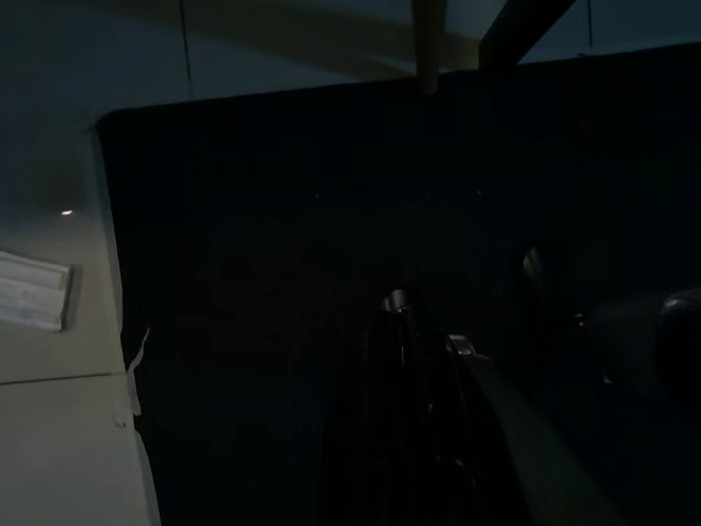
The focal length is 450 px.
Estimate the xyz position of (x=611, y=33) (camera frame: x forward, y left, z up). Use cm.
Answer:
(63.5, -36.7, 32.7)

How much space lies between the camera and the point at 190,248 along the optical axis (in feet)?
2.114

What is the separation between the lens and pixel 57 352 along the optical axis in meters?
0.657

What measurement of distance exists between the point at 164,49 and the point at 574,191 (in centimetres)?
62.2

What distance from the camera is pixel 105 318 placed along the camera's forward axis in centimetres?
65.2

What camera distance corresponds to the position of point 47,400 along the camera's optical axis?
661 millimetres

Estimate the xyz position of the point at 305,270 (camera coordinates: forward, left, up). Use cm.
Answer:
(64.7, 7.2, -1.2)

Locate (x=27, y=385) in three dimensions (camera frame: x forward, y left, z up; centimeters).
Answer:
(66.0, 48.6, -18.3)

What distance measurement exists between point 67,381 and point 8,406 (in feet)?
0.318

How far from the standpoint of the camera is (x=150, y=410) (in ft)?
2.166

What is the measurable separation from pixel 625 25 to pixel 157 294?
77.7cm

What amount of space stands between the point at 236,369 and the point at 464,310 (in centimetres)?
34.6

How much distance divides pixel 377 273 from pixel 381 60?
11.92 inches

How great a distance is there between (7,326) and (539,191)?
2.635 feet

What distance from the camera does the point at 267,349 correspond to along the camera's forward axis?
654mm

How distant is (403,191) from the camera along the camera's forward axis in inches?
25.19

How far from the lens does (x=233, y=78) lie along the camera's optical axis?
634 millimetres

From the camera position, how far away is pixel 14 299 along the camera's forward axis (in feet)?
2.136
